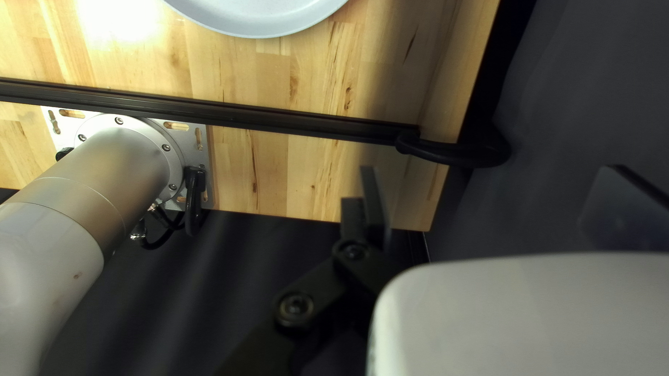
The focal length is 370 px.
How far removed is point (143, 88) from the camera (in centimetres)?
40.3

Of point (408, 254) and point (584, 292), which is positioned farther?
point (408, 254)

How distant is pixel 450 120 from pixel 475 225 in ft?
0.668

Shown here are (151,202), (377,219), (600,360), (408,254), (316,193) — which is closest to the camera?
(600,360)

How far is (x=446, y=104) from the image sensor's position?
1.289 feet

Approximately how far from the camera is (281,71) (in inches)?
15.11

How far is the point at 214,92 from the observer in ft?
1.314

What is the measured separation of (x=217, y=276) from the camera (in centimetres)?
60.8

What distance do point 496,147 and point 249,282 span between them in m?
0.420

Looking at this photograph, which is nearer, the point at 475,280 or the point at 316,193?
the point at 475,280

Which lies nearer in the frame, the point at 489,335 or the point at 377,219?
the point at 489,335

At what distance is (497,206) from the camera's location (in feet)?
1.593

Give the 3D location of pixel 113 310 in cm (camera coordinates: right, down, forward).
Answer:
(-32.8, 18.8, 55.6)

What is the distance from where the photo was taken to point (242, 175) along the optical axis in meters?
0.460

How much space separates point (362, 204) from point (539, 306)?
2.40 inches

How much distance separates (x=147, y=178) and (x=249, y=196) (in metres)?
0.125

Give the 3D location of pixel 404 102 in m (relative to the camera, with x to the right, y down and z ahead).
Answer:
(0.078, -0.089, 0.394)

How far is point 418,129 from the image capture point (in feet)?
1.340

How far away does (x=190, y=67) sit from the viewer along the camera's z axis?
387mm

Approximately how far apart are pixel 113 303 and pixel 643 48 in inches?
27.69

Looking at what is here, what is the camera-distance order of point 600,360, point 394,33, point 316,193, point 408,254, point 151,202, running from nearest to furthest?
point 600,360
point 394,33
point 151,202
point 316,193
point 408,254

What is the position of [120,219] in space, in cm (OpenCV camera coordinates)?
(-19.8, 3.1, 34.6)

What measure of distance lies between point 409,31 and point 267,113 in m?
0.167
